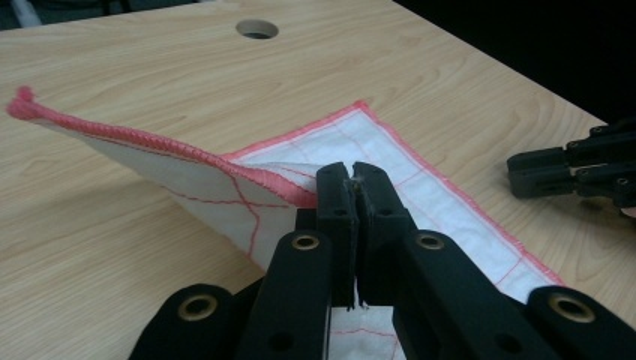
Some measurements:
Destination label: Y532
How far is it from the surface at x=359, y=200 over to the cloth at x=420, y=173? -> 18.4 cm
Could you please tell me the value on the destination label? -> The destination label's value is Y532.
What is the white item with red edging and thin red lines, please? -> A cloth
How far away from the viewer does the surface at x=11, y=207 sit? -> 19.5 cm
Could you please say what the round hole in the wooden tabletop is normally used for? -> It is normally used for passing cables through the desk.
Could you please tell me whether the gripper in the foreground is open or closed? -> Closed, or nearly so
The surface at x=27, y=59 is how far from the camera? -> 28.6 cm
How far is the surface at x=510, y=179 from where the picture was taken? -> 26.0 cm
